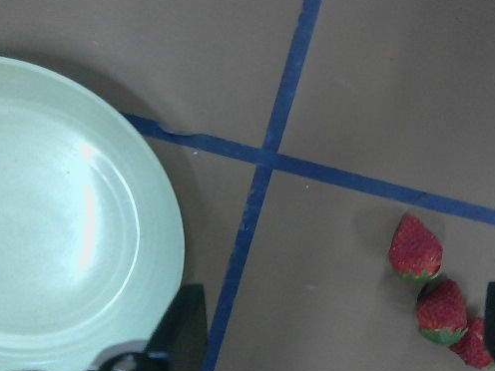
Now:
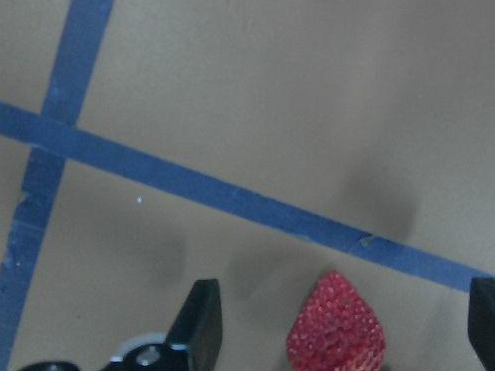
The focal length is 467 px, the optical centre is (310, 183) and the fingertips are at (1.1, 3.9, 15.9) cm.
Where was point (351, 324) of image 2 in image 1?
[423, 237]
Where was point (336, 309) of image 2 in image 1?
[414, 231]
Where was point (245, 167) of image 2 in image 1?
[358, 163]
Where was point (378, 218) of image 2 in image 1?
[430, 184]
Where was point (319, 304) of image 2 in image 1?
[404, 230]
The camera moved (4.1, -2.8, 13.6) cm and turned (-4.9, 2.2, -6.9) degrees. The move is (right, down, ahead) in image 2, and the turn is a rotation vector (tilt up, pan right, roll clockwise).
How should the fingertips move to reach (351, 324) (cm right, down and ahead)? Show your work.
Same point in image 1: (423, 237)
Lens distortion: small
Without the rotation = (423, 237) rotated by (4.9, -2.2, 6.9) degrees = (399, 209)
Shift in y = 209 - 324 = -115 px
Pixels from centre = 209 - 183 = 26 px
Depth = (focal length × move down - pixels from centre × move ahead) / shift = (467 × (-2.8) - 26 × 13.6) / (-115) = (-1307.6 - 353.6) / (-115) = -1661.2 / (-115) = 14.4 cm
Right of the camera = (x - centre x) × depth / focal length = (351 - 310) × 14.4 / 467 = 1.3 cm
Down from the camera = (y - centre y) × depth / focal length = (324 - 183) × 14.4 / 467 = 4.3 cm
Offset = (right, down, depth) - fingertips = (1.3, 4.3, 14.4) - (1.1, 3.9, 15.9) = (0.2, 0.4, -1.5) cm
Would closing now pinch that exact spot? yes
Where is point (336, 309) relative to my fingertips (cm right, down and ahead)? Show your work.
Same point in image 1: (414, 231)
Lens distortion: small
Without the rotation = (414, 231) rotated by (4.9, -2.2, 6.9) degrees = (391, 202)
Shift in y = 202 - 309 = -107 px
Pixels from centre = 202 - 183 = 19 px
Depth = (focal length × move down - pixels from centre × move ahead) / shift = (467 × (-2.8) - 19 × 13.6) / (-107) = (-1307.6 - 258.4) / (-107) = -1566 / (-107) = 14.6 cm
Right of the camera = (x - centre x) × depth / focal length = (336 - 310) × 14.6 / 467 = 0.8 cm
Down from the camera = (y - centre y) × depth / focal length = (309 - 183) × 14.6 / 467 = 3.9 cm
Offset = (right, down, depth) - fingertips = (0.8, 3.9, 14.6) - (1.1, 3.9, 15.9) = (-0.3, 0.0, -1.3) cm
Would closing now pinch that exact spot? yes
